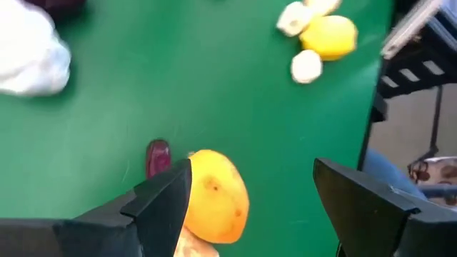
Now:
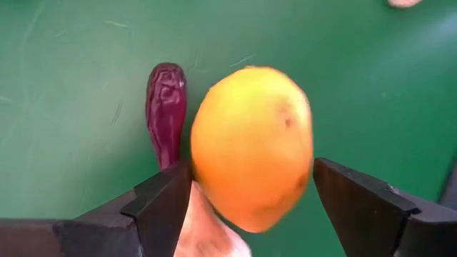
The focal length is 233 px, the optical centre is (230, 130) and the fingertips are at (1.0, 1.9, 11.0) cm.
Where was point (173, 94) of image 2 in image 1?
[162, 159]
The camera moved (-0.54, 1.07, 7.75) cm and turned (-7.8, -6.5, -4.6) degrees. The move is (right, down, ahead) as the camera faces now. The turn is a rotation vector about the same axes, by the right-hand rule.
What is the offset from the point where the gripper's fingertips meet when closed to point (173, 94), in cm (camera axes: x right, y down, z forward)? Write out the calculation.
In image 1: (162, 159)
Lens distortion: small
Corrected for the turn = (162, 159) rotated by (7.8, 6.5, 4.6) degrees = (189, 122)
Shift in y = 122 − 94 = 28 px
Pixels from centre = 122 − 130 = -8 px
Depth = (focal length × move down − pixels from centre × move ahead) / shift = (233 × 1.07 − (-8) × 7.75) / 28 = (249.31 − (-62)) / 28 = 311.31 / 28 = 11.1 cm
Right of the camera = (x − centre x) × depth / focal length = (173 − 230) × 11.1 / 233 = -2.7 cm
Down from the camera = (y − centre y) × depth / focal length = (94 − 130) × 11.1 / 233 = -1.7 cm
Offset = (right, down, depth) − fingertips = (-2.7, -1.7, 11.1) − (1.0, 1.9, 11.0) = (-3.7, -3.6, 0.1) cm
If I closed now, would that point be between the fingertips? no
